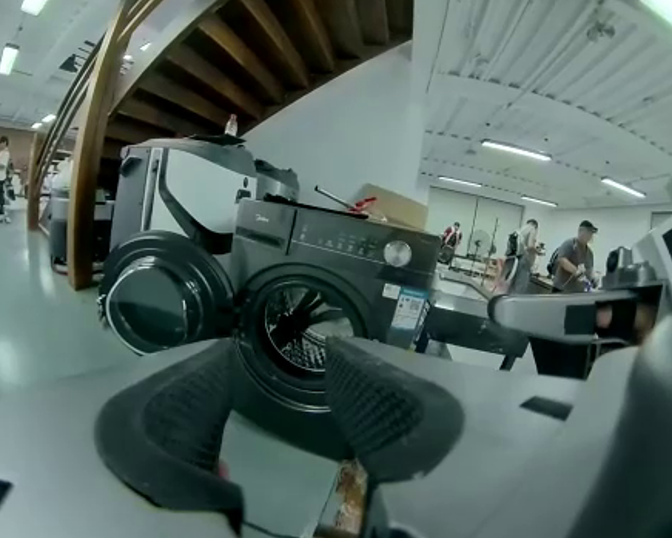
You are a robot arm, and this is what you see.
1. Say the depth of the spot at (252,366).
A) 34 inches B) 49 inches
A
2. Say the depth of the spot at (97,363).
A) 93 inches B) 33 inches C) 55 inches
B
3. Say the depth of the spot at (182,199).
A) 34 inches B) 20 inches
A
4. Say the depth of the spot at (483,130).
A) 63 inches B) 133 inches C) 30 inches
B
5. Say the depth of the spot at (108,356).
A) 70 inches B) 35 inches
B
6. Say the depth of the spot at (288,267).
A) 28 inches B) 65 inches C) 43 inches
A
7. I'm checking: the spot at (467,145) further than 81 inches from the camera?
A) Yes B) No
A
